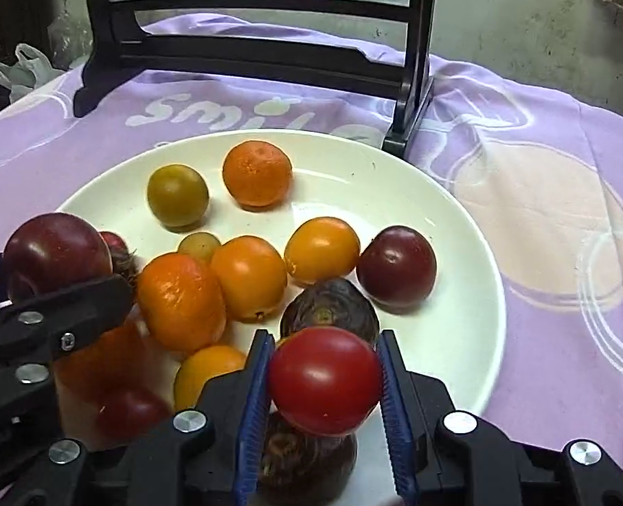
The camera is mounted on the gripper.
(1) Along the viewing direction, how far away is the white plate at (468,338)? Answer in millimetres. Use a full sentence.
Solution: Relative to the camera, the white plate at (468,338) sits at a depth of 180 mm.
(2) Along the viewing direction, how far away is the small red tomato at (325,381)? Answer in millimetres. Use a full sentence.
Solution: Relative to the camera, the small red tomato at (325,381) sits at a depth of 100 mm.
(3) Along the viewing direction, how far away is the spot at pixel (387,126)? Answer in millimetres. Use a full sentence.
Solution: Relative to the camera, the spot at pixel (387,126) sits at a depth of 341 mm.
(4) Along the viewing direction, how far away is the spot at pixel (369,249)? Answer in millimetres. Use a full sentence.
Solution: Relative to the camera, the spot at pixel (369,249) sits at a depth of 202 mm.
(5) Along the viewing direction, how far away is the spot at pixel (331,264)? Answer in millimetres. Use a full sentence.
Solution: Relative to the camera, the spot at pixel (331,264) sits at a depth of 205 mm.
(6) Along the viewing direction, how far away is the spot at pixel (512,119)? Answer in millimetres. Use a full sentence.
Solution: Relative to the camera, the spot at pixel (512,119) sits at a depth of 345 mm.
